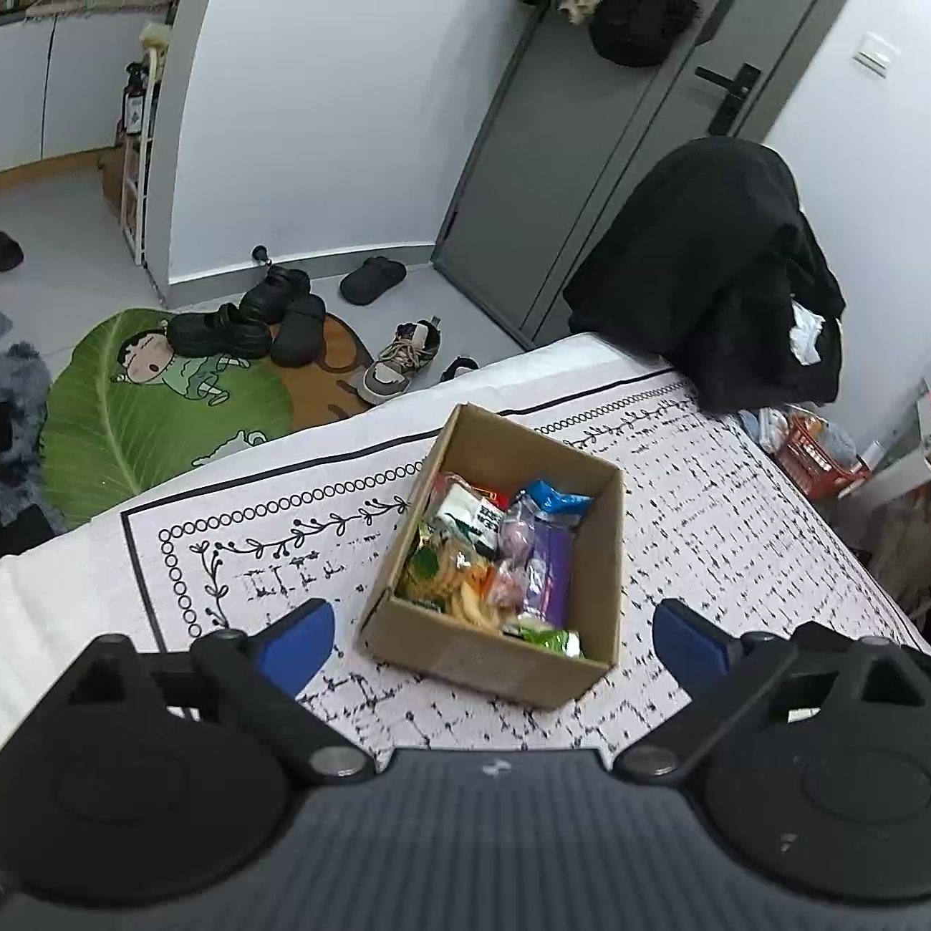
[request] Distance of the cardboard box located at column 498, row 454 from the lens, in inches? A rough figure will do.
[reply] Approximately 18 inches.
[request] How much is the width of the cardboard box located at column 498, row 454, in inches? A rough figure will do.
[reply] I'd estimate 6 inches.
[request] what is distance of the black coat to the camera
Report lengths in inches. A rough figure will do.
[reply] About 26 inches from the camera.
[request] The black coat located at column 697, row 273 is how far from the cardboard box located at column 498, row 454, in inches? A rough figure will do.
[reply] The distance is about 17 inches.
